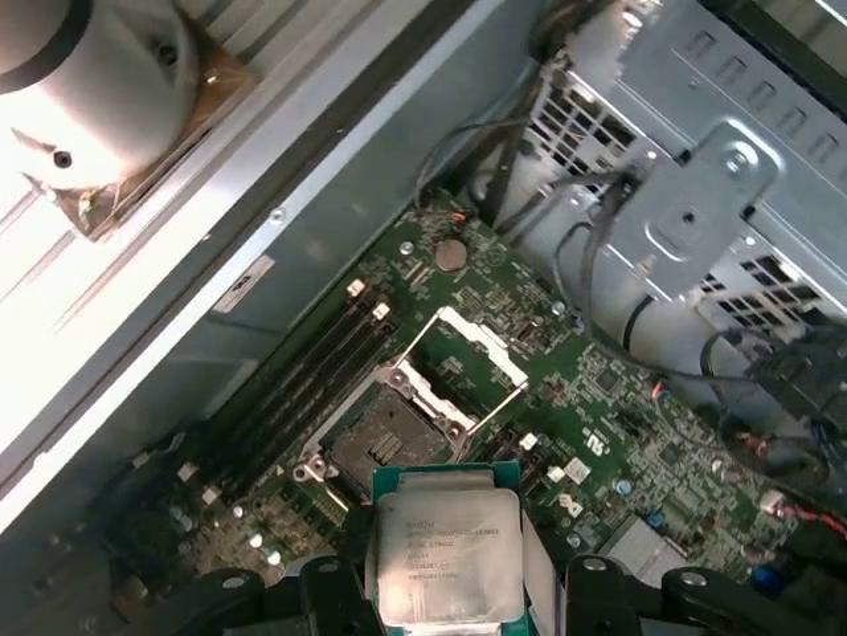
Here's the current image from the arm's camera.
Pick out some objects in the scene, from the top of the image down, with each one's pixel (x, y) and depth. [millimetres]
gray cylindrical robot base: [94, 93], 293 mm
black cable: [478, 149], 348 mm
black cable: [424, 176], 296 mm
black cable: [556, 188], 344 mm
black cable: [491, 204], 340 mm
green computer motherboard: [440, 345], 325 mm
black cable: [706, 353], 310 mm
black RAM slot: [350, 370], 322 mm
black RAM slot: [298, 395], 323 mm
black RAM slot: [232, 435], 323 mm
black cable: [809, 469], 305 mm

